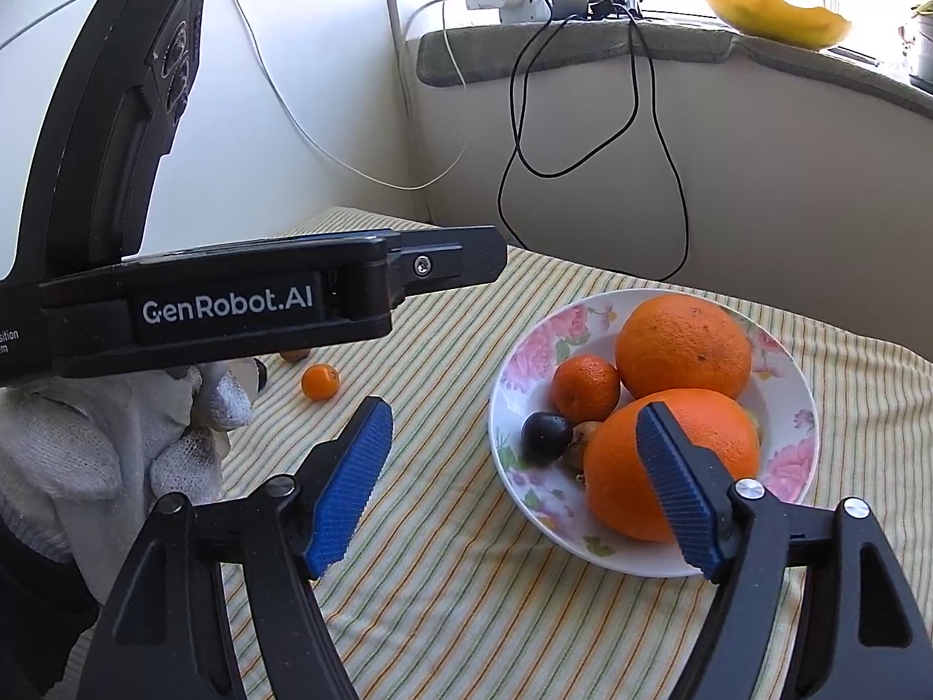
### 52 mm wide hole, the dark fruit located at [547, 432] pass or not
Yes

